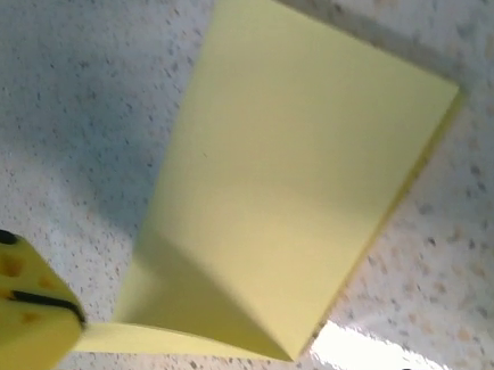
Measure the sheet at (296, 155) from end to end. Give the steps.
Real size ≈ 12.1 cm
Opposite edges: (214, 354), (347, 33)
Apparent size = sqrt((347 - 214)^2 + (354 - 33)^2) = 347 px
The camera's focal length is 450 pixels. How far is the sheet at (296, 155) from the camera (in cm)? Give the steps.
Distance = focal length * real size / apparent size = 450 * 12.1 / 347 = 15.7 cm
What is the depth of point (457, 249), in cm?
11.0
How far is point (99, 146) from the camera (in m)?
0.23
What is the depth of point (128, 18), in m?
0.20
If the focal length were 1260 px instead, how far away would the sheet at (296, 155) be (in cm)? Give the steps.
Distance = focal length * real size / apparent size = 1260 * 12.1 / 347 = 43.9 cm
